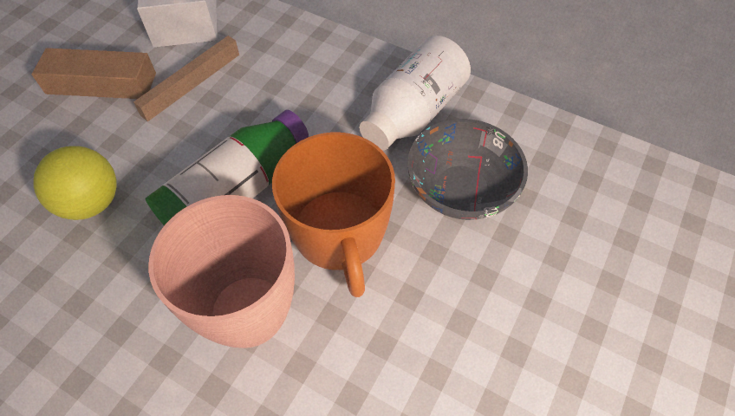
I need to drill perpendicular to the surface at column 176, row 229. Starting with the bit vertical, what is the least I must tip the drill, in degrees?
89
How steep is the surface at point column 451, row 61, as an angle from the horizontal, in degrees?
33
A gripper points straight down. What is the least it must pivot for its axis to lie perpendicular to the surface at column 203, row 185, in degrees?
20
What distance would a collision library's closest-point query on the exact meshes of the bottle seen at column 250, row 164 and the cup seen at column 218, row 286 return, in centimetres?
2.6
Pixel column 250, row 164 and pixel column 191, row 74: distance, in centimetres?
14.5
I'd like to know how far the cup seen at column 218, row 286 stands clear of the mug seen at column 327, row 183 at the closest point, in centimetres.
1.0
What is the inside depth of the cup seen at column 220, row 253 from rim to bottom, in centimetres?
8.7
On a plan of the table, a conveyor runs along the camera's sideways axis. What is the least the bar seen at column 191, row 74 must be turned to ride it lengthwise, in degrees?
50
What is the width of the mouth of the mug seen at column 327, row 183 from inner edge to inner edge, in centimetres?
7.9
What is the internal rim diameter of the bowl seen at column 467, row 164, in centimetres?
8.6
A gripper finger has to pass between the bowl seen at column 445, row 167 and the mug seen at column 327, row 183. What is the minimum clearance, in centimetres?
2.1
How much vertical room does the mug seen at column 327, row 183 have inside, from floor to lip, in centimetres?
6.5
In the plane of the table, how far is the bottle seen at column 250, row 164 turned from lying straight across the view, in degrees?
47
